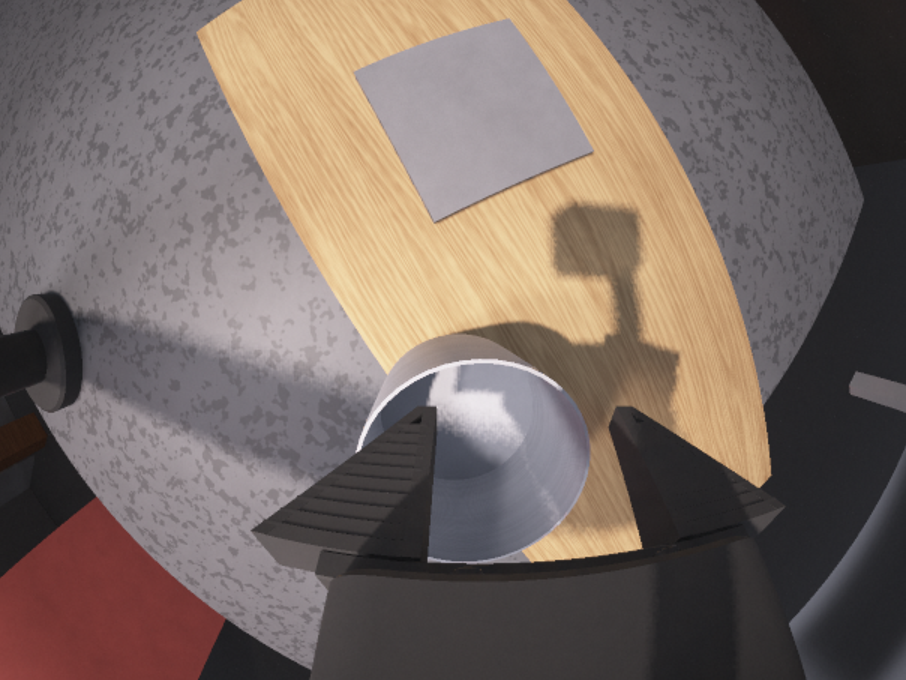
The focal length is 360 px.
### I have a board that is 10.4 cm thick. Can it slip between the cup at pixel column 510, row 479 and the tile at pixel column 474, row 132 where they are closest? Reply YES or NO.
NO.

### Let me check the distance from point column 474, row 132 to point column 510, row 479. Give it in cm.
Approx. 18.0 cm.

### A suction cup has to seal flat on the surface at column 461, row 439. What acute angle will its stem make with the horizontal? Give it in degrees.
Approx. 90 degrees.

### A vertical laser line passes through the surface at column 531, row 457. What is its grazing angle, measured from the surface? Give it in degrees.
Approx. 2 degrees.

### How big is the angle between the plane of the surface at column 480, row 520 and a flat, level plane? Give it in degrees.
Approx. 89 degrees.

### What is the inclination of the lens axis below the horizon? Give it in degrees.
Approx. 79 degrees.

